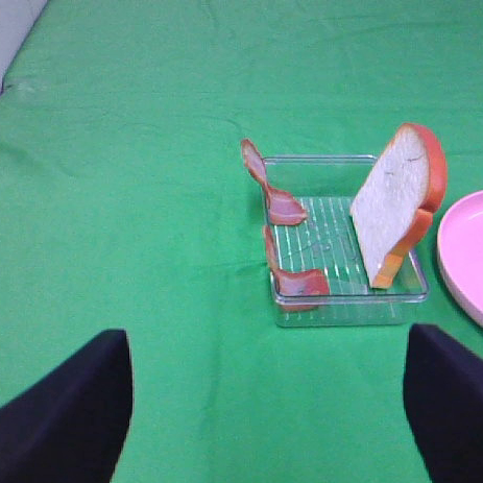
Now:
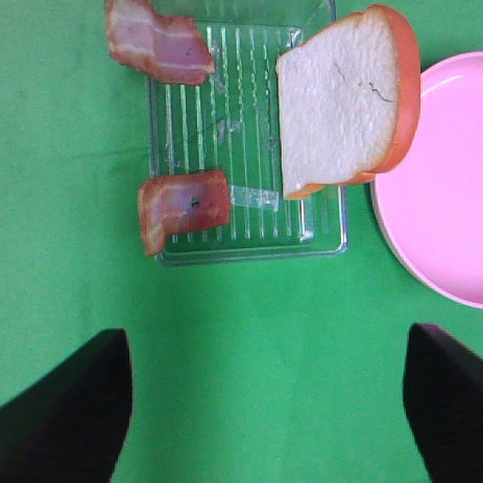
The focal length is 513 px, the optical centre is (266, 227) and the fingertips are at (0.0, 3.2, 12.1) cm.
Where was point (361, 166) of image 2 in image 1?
[416, 205]
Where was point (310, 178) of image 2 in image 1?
[386, 250]
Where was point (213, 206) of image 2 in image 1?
[314, 290]
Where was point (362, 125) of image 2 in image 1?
[410, 184]
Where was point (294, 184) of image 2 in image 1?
[376, 267]
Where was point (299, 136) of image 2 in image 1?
[373, 234]
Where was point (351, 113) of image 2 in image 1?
[402, 185]
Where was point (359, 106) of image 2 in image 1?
[405, 177]
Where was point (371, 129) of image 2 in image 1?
[416, 180]
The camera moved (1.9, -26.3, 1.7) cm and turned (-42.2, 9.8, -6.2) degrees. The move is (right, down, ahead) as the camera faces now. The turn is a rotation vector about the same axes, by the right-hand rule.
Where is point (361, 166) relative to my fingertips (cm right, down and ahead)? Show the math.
Match in image 1: (416, 205)
Lens distortion: small
With the camera's turn undone = (416, 205) rotated by (42.2, -9.8, 6.2) degrees = (386, -245)
Disparity in y = -245 - 166 = -411 px
Pixels from centre = -245 - 227 = -472 px
Depth = (focal length * move down - pixels from centre * move ahead) / disparity = (513 * (-26.3) - (-472) * 1.7) / (-411) = (-13491.9 - (-802.4)) / (-411) = -12689.5 / (-411) = 30.9 cm
Right of the camera = (x - centre x) * depth / focal length = (361 - 266) * 30.9 / 513 = 5.7 cm
Down from the camera = (y - centre y) * depth / focal length = (166 - 227) * 30.9 / 513 = -3.7 cm
From the fingertips = (right, down, depth) - fingertips = (5.7, -3.7, 30.9) - (0.0, 3.2, 12.1) = (5.7, -6.9, 18.8) cm
Between the fingers? no
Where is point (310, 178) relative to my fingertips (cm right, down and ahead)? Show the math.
Match in image 1: (386, 250)
Lens distortion: small
With the camera's turn undone = (386, 250) rotated by (42.2, -9.8, 6.2) degrees = (333, -178)
Disparity in y = -178 - 178 = -356 px
Pixels from centre = -178 - 227 = -405 px
Depth = (focal length * move down - pixels from centre * move ahead) / disparity = (513 * (-26.3) - (-405) * 1.7) / (-356) = (-13491.9 - (-688.5)) / (-356) = -12803.4 / (-356) = 36.0 cm
Right of the camera = (x - centre x) * depth / focal length = (310 - 266) * 36.0 / 513 = 3.1 cm
Down from the camera = (y - centre y) * depth / focal length = (178 - 227) * 36.0 / 513 = -3.4 cm
From the fingertips = (right, down, depth) - fingertips = (3.1, -3.4, 36.0) - (0.0, 3.2, 12.1) = (3.1, -6.6, 23.9) cm
Between the fingers? no
